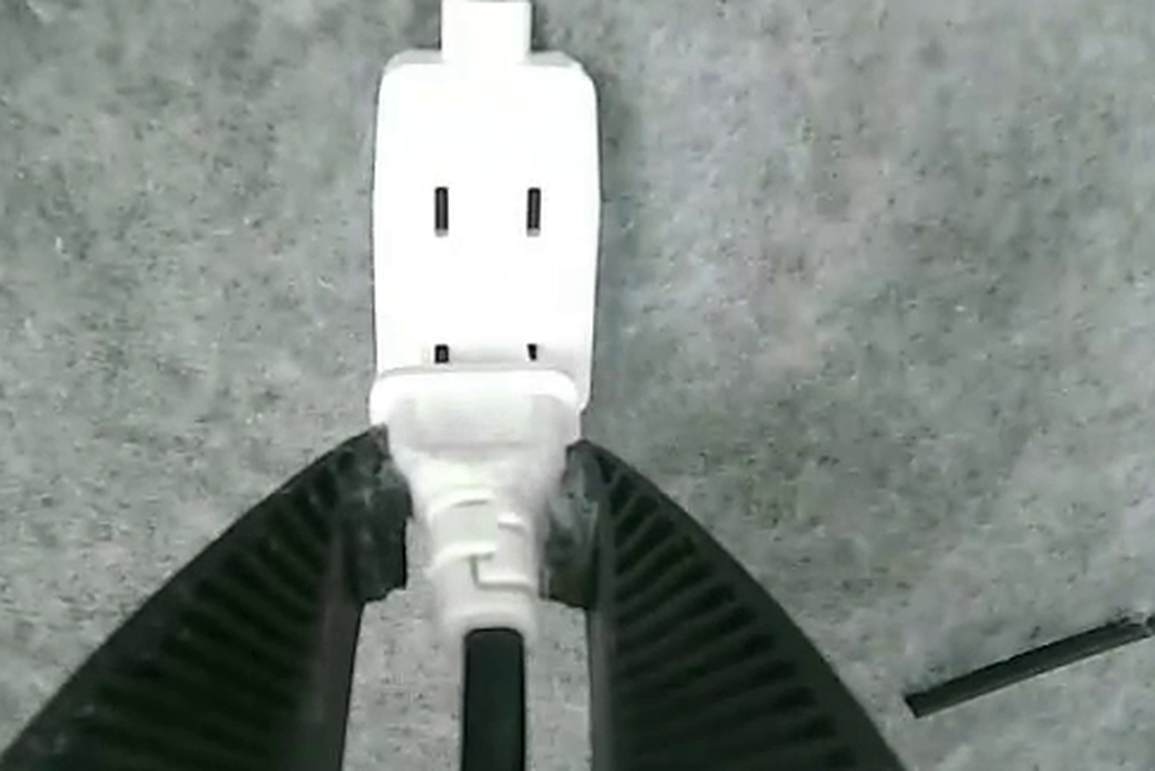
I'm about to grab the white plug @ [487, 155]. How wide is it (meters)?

0.030 m

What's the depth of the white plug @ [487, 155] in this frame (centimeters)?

13.7 cm

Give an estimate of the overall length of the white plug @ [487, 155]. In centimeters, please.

7.7 cm

